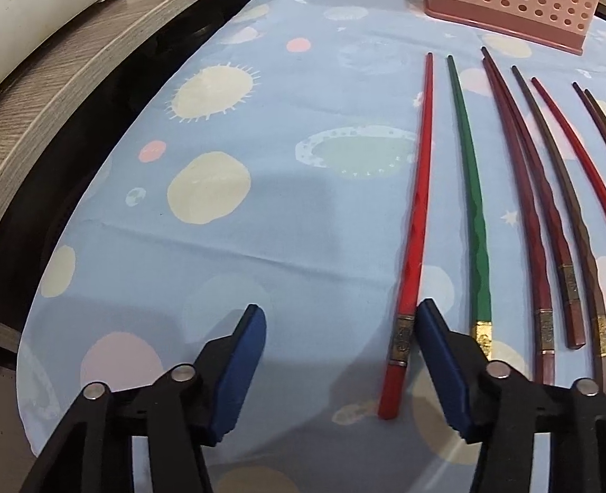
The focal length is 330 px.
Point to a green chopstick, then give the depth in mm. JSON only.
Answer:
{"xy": [469, 208], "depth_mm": 139}

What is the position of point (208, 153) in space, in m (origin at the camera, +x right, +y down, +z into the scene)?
(-0.055, -0.052, 0.178)

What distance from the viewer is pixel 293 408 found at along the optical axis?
0.364 feet

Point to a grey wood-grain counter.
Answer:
(46,134)

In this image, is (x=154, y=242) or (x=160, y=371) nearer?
(x=160, y=371)

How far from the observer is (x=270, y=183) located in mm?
161

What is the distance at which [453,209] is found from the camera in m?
0.141

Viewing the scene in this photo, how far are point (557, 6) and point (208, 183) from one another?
1.153 ft

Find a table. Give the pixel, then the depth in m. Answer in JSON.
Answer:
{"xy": [283, 218], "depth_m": 0.150}

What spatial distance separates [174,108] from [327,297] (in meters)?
0.174

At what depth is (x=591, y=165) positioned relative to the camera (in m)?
0.135

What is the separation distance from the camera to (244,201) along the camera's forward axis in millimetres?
157

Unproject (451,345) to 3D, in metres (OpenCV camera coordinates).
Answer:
(0.043, 0.030, 0.085)

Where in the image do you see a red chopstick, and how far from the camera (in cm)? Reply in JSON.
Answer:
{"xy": [411, 240], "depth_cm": 13.5}

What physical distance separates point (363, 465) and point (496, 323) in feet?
0.253

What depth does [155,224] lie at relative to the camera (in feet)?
0.520

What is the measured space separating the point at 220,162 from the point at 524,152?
175mm

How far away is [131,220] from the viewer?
0.533 ft

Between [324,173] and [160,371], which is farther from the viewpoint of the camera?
[324,173]

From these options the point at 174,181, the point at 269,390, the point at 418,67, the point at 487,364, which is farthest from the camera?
the point at 418,67

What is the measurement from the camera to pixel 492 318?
0.377 ft
